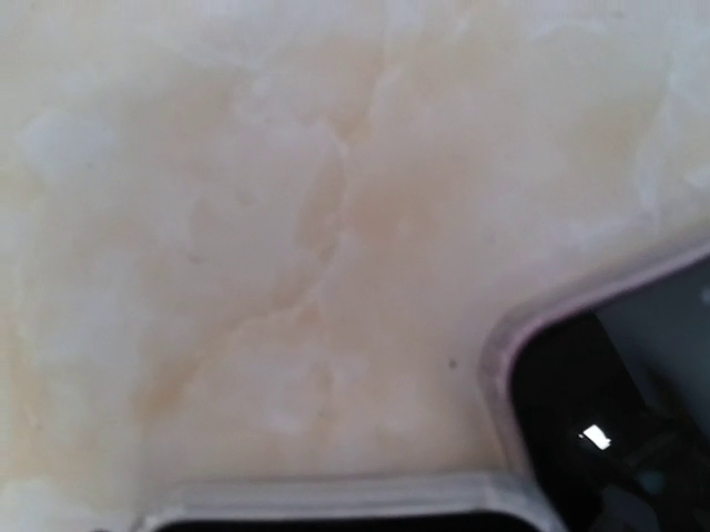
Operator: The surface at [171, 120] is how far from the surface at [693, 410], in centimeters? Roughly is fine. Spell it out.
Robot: eleven centimetres
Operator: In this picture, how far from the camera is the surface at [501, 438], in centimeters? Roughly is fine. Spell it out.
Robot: ten centimetres
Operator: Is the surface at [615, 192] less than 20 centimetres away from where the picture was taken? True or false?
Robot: true
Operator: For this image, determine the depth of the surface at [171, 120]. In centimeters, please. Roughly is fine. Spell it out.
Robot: ten centimetres
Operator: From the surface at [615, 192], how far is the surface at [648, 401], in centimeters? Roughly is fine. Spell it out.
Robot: four centimetres
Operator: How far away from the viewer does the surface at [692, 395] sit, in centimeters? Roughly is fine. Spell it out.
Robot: ten centimetres
